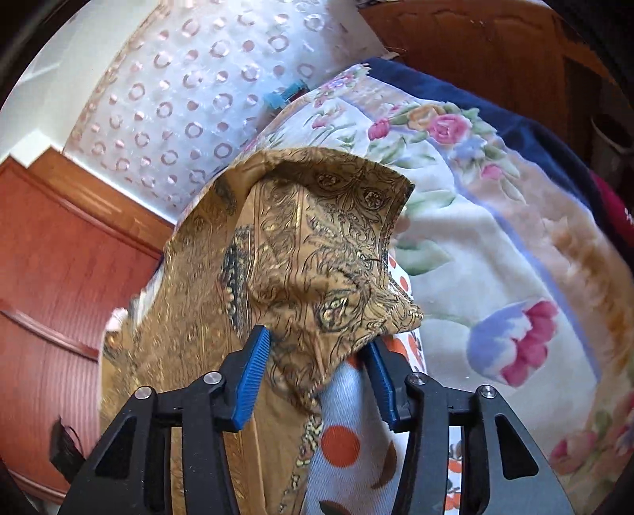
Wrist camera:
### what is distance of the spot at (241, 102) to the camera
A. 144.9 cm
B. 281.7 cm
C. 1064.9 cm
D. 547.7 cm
A.

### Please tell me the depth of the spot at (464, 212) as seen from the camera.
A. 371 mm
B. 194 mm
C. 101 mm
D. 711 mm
A.

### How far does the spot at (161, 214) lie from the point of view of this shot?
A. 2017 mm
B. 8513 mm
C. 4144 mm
A.

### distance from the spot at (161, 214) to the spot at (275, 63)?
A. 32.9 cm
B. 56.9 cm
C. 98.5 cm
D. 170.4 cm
D.

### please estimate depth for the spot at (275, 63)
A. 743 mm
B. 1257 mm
B.

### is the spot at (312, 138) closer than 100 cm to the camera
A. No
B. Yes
B.

